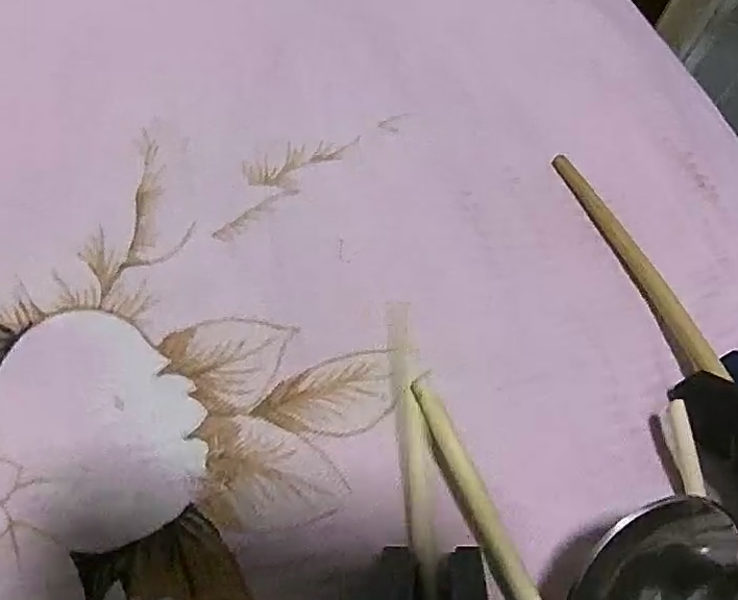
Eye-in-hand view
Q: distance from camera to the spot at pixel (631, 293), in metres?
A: The depth is 0.160 metres.
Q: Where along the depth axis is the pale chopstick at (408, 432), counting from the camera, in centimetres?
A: About 12.8 centimetres.
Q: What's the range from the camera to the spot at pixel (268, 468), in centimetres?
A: It's roughly 11.8 centimetres from the lens.
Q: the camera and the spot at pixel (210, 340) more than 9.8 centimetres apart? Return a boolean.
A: true
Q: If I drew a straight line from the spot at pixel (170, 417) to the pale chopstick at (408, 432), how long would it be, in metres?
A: 0.048 metres or so.
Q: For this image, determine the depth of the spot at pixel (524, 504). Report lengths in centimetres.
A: Its depth is about 12.3 centimetres.
